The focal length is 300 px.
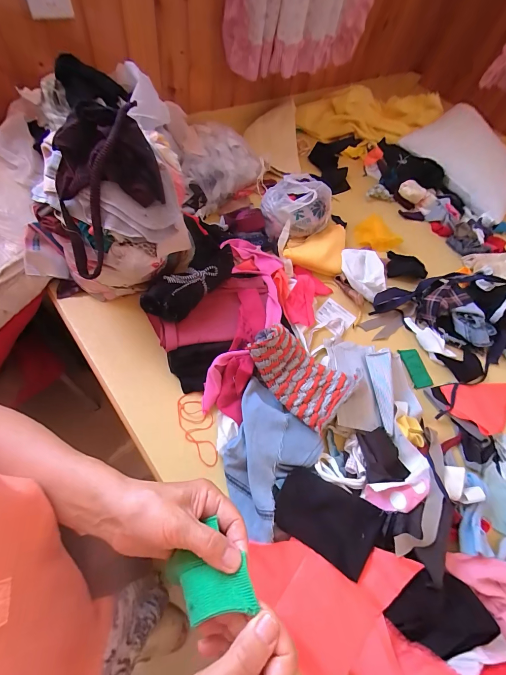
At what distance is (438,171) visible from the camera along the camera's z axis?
107.6 cm

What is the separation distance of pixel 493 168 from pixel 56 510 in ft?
5.567

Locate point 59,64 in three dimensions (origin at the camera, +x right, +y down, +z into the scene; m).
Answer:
(-0.492, -0.693, 0.763)

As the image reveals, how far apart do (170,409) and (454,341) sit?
80.0 cm

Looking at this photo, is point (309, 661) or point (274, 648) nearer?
point (274, 648)

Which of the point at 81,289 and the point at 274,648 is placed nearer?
the point at 274,648

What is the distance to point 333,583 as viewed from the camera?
493 millimetres

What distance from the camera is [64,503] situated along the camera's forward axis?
0.826ft

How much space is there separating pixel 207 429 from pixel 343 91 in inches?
59.08

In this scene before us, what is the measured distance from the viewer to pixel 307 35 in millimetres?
941

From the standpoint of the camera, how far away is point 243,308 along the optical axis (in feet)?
2.222

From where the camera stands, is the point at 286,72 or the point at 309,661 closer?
the point at 309,661

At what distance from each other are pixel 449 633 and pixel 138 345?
831 millimetres

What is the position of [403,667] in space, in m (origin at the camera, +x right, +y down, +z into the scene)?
(0.225, 0.492, 0.448)

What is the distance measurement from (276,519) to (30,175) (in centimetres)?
92.3

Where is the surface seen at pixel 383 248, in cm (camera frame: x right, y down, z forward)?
(41.6, -28.2, 95.7)

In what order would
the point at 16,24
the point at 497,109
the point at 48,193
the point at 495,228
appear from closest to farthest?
the point at 48,193 → the point at 16,24 → the point at 495,228 → the point at 497,109

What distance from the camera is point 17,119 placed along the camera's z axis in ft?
2.426

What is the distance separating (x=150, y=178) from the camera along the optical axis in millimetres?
525

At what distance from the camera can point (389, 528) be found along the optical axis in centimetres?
52.5

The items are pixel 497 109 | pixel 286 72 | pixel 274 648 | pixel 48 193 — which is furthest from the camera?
pixel 497 109

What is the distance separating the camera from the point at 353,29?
1031 mm

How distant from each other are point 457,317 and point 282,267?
0.474 m
